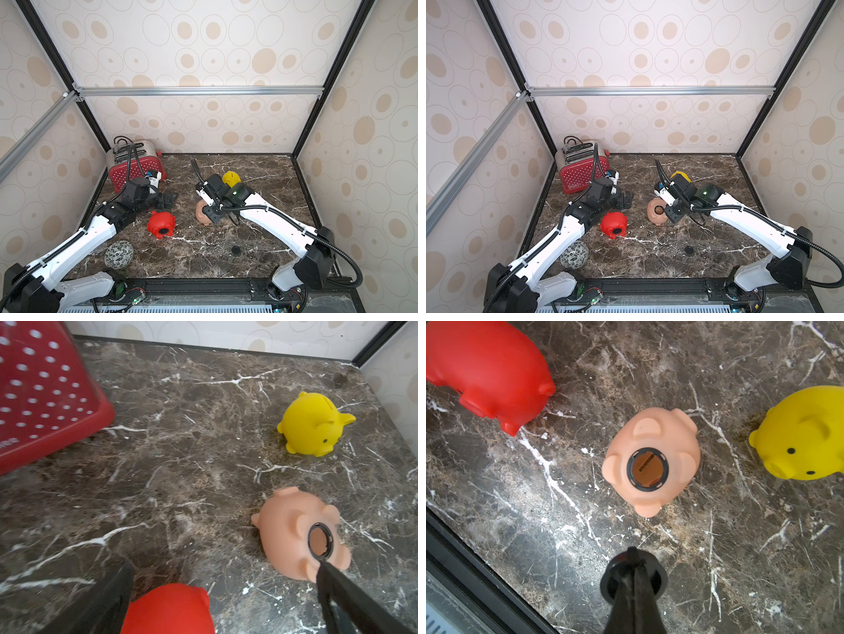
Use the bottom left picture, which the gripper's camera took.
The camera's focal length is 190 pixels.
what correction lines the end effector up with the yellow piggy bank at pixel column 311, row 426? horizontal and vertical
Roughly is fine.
0.16 m right, 0.00 m up.
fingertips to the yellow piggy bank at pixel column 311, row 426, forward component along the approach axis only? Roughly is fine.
0.27 m.
